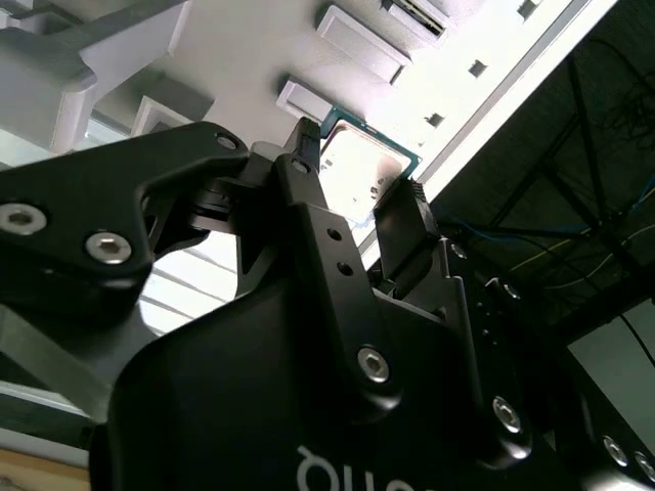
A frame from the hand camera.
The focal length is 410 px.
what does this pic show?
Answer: A wrist-camera view of a black gripper with a processor chip at its fingertips, over a light-colored fixture.
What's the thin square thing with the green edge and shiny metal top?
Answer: A CPU
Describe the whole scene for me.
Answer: A black robot gripper reaches in from the bottom of the frame, with a small square computer chip at its fingertips. Behind it is a pale fixture with raised blocks and slots, brightly lit in places. The right side is dark, with a dim frame and some loose cables.
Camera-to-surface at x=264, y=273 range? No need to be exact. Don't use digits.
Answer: ten centimetres
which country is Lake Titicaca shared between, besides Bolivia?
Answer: Peru
